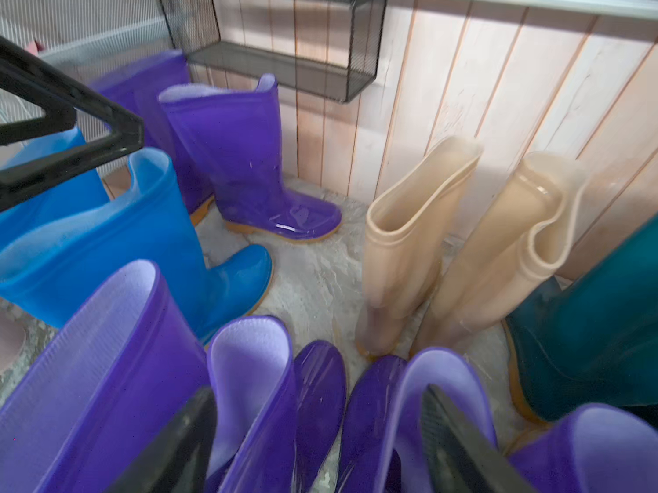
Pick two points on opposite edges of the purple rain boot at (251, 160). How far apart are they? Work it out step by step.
Actual size ≈ 27.6 cm
Edges: (216, 88), (291, 241)
Size in pixels = √((291 − 216)² + (241 − 88)²) = 170 px
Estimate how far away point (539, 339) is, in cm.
38.7
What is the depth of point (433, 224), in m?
0.295
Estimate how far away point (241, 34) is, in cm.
62.0
